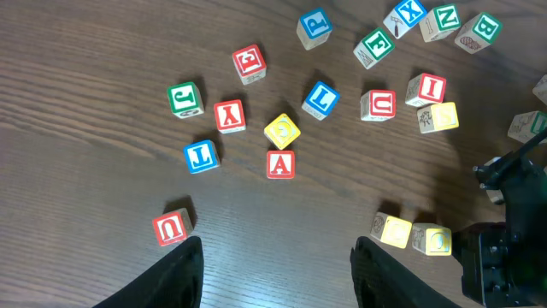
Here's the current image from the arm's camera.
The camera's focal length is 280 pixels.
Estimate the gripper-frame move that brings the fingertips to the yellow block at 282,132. Right: 0.8 cm, down: 4.1 cm, forward: 21.5 cm.
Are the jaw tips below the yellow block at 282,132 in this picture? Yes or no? Yes.
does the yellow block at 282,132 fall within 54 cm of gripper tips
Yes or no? Yes.
